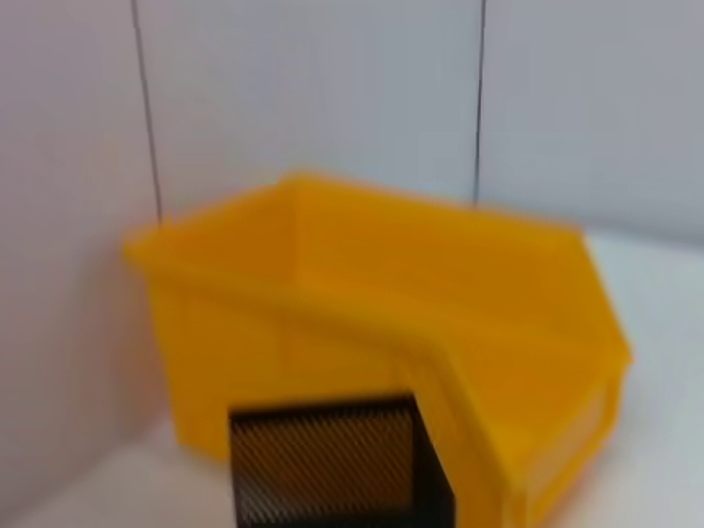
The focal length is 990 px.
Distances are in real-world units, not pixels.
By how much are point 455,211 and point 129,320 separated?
18.4 centimetres

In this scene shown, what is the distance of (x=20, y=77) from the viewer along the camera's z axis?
0.45 m

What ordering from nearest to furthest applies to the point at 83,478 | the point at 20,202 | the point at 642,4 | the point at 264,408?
1. the point at 264,408
2. the point at 20,202
3. the point at 83,478
4. the point at 642,4

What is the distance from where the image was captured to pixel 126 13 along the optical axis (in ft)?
1.63

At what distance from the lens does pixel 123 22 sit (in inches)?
19.58

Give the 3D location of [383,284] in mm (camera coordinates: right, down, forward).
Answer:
(18, 12, 568)

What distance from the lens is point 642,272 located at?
0.75 m

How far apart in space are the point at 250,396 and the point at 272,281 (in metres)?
0.11

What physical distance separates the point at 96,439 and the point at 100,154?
152mm

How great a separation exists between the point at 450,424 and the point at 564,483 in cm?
8.0

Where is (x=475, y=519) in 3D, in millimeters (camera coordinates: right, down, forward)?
(53, 110, 424)

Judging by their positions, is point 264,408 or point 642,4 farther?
point 642,4

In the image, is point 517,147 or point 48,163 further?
point 517,147

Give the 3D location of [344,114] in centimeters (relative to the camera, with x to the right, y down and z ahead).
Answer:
(-0.5, -10.3, 69.0)

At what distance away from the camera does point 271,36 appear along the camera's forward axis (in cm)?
60.2

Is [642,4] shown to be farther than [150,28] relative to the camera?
Yes

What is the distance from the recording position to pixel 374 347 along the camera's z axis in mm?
423

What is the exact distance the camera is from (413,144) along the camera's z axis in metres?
0.79

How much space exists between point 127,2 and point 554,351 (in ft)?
0.90

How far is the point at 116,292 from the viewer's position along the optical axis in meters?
0.52

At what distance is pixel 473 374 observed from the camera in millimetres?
537

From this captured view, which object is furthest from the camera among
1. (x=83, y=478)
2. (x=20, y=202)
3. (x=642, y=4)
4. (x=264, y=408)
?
(x=642, y=4)

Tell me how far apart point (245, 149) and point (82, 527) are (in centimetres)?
23.8
